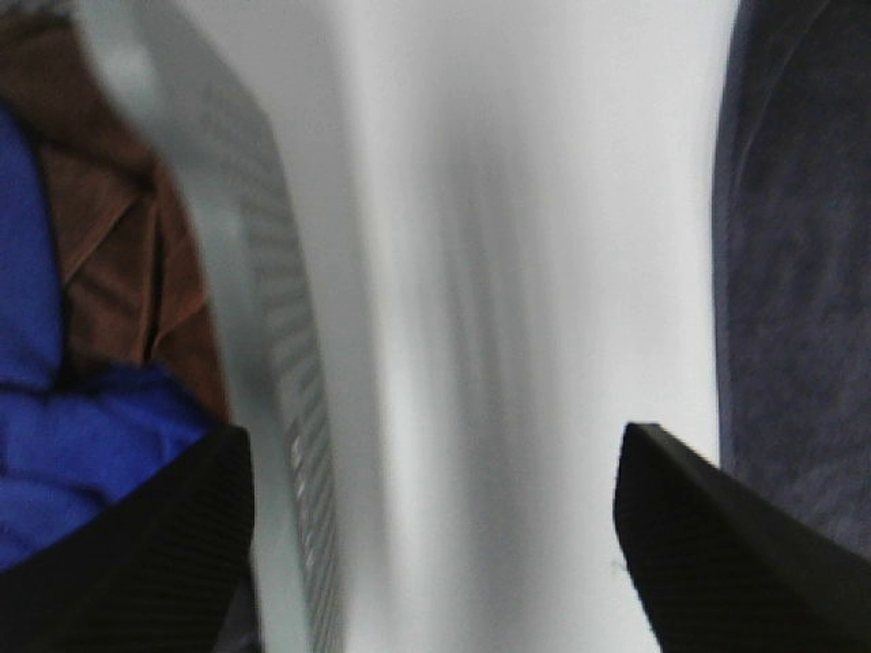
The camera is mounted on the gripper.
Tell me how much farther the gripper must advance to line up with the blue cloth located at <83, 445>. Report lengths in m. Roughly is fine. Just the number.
0.10
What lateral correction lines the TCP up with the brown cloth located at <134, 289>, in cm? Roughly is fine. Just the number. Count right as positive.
-11
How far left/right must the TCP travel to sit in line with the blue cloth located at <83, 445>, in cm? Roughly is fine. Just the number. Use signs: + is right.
-12
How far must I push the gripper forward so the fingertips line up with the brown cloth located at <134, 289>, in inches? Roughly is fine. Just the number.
5
